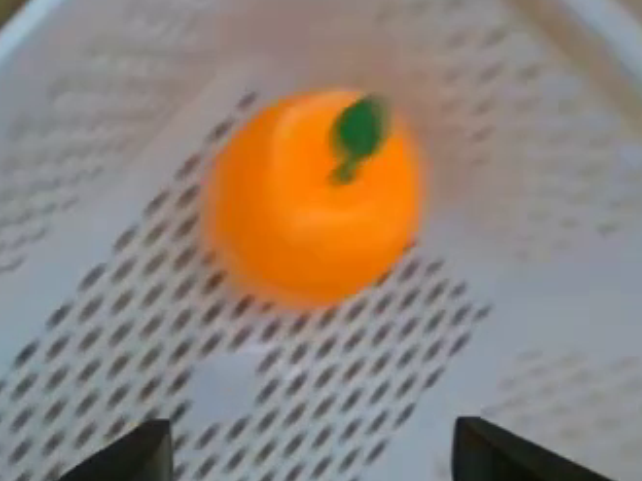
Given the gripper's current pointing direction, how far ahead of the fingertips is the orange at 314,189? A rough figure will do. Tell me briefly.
The gripper's remaining advance to be level with the orange at 314,189 is 5 centimeters.
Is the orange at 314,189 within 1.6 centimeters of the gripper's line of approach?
nope
